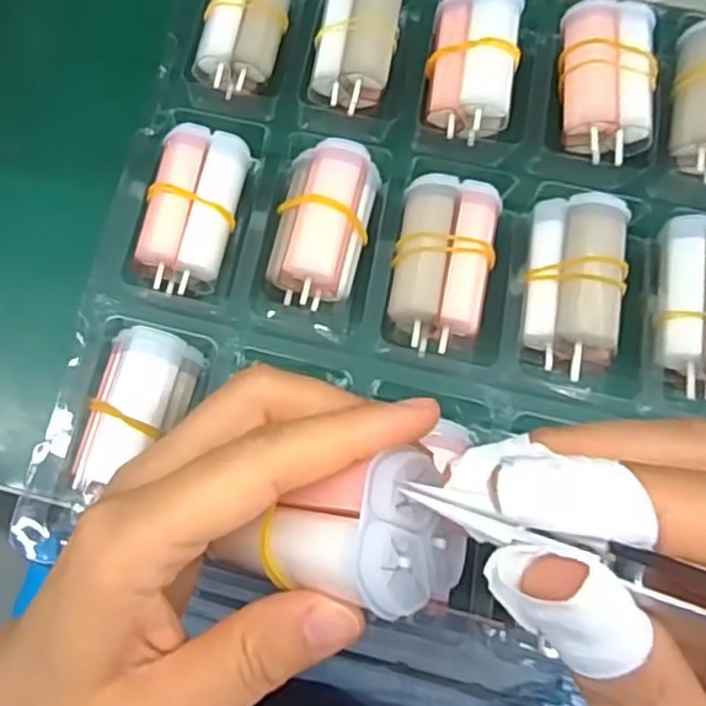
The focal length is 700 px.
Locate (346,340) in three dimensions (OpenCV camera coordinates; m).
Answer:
(-0.006, -0.007, 0.301)

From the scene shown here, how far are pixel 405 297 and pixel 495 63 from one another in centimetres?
11.1

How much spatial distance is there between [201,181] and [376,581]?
0.175 m

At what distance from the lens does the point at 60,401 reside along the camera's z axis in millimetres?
268

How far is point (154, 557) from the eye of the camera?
0.159 metres

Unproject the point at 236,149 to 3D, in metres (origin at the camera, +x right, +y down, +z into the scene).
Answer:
(-0.050, -0.086, 0.282)

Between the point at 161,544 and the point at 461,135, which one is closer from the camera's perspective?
the point at 161,544

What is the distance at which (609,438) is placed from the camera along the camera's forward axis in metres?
0.162

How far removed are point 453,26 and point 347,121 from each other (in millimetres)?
62

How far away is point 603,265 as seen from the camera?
29.1 cm

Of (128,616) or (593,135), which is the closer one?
(128,616)

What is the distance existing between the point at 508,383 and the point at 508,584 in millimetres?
171

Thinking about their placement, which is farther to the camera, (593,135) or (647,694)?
(593,135)

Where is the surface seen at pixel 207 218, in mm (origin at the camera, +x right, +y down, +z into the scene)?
(-60, -55, 271)

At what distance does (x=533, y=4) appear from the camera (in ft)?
1.095

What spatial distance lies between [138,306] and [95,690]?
14.8 cm

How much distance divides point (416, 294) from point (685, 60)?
17.0 cm

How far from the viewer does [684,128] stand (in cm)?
32.3

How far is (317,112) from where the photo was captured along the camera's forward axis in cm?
30.9

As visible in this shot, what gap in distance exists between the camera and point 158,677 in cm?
16.7

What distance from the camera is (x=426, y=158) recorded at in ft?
1.061
